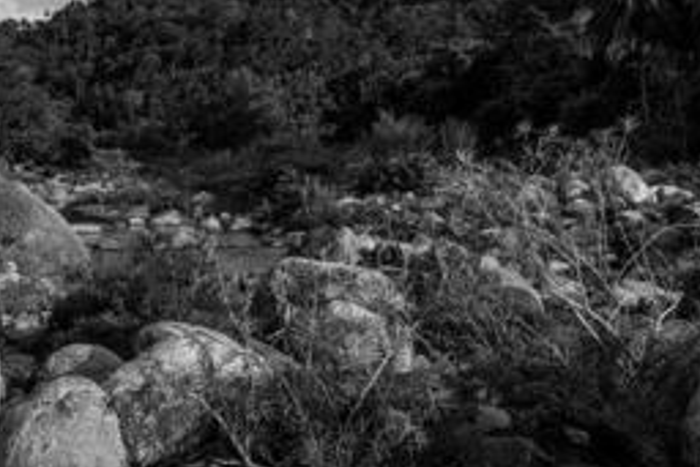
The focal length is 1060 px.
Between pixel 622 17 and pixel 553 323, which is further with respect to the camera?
pixel 622 17

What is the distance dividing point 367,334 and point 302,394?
129cm

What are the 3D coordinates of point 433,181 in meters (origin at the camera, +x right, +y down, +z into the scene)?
(1.70, -1.09, 22.43)

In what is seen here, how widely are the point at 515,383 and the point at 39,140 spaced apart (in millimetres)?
31411

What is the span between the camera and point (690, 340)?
6933 mm

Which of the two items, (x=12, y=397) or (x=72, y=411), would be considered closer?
(x=72, y=411)

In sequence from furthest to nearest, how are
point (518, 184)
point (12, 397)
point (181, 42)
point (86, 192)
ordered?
1. point (181, 42)
2. point (86, 192)
3. point (518, 184)
4. point (12, 397)

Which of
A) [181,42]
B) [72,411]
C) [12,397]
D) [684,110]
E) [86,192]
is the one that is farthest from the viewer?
[181,42]

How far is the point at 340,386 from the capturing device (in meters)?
6.06

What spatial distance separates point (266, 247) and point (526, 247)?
38.5ft

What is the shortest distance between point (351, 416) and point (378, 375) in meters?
0.27

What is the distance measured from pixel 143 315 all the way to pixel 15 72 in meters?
30.6

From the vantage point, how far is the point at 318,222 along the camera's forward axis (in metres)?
20.7

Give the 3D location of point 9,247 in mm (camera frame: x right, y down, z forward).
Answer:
(-4088, 167, 12431)

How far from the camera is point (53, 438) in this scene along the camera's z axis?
569 cm

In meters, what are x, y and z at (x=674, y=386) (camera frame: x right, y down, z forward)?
(1.85, 0.88, 6.38)

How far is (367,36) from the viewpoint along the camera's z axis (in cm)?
7335

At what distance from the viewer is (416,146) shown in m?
31.1

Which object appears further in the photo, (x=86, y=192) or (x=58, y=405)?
(x=86, y=192)

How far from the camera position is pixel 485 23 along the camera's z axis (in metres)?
63.7

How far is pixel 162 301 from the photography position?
8.07 meters

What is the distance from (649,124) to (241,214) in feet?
54.7

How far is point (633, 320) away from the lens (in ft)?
26.0
